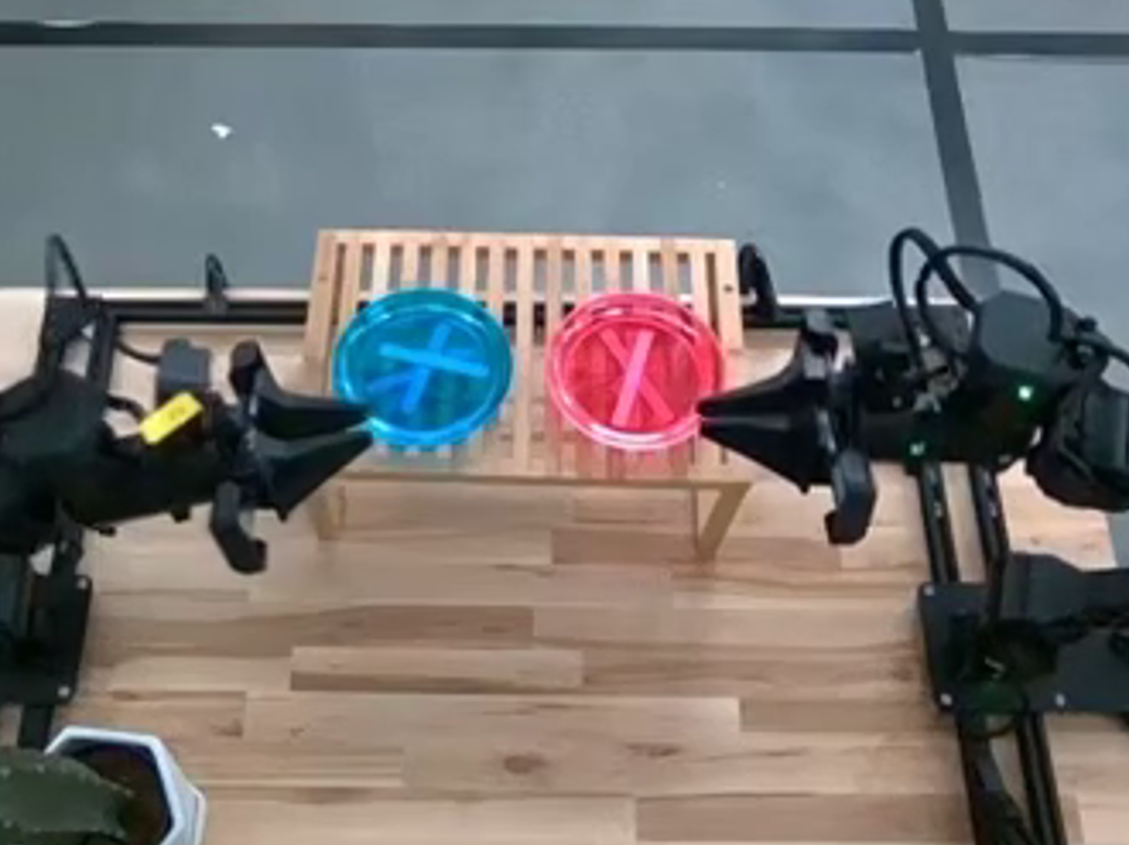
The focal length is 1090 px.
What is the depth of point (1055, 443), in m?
0.66
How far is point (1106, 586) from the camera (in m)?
0.87
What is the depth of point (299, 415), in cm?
73.7
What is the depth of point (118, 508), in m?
0.72
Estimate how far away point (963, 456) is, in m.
0.70
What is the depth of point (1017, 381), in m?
0.62
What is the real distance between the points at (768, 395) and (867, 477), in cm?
11.1
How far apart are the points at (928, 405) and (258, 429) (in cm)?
43.7
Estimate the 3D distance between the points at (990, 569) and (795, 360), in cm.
35.5
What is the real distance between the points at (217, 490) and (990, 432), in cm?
48.4
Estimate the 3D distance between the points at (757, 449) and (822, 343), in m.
0.10
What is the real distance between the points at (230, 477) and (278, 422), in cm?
8.1
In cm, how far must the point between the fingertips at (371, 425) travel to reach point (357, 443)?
2.0
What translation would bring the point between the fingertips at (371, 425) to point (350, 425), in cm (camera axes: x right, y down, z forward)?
-1.5, -0.1, 1.5
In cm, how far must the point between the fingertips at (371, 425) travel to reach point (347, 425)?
2.3
